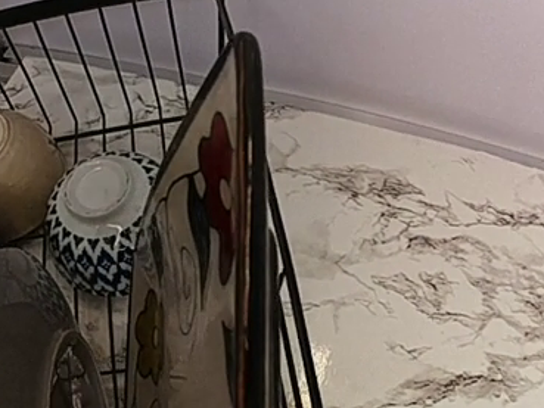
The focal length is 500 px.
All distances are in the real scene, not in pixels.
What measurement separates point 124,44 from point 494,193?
0.394m

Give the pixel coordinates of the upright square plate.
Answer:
(192,264)

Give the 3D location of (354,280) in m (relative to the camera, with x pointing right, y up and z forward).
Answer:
(0.066, -0.061, 0.392)

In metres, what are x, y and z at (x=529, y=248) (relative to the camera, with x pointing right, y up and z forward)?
(0.240, -0.043, 0.420)

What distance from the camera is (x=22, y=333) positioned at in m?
0.188

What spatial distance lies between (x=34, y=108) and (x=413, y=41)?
0.365 metres

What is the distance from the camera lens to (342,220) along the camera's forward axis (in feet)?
1.374

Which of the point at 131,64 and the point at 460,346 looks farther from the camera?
the point at 131,64

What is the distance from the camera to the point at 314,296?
1.254 ft

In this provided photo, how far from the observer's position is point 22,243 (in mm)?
369

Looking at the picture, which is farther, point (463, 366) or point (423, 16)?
point (423, 16)

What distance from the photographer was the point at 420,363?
1.185ft

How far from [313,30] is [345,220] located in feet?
0.556

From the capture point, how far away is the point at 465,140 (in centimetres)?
47.5

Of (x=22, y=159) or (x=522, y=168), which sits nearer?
(x=22, y=159)

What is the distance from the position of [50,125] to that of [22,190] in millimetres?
132

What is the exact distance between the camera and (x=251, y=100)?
0.343ft

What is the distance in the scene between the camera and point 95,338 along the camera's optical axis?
0.348 meters
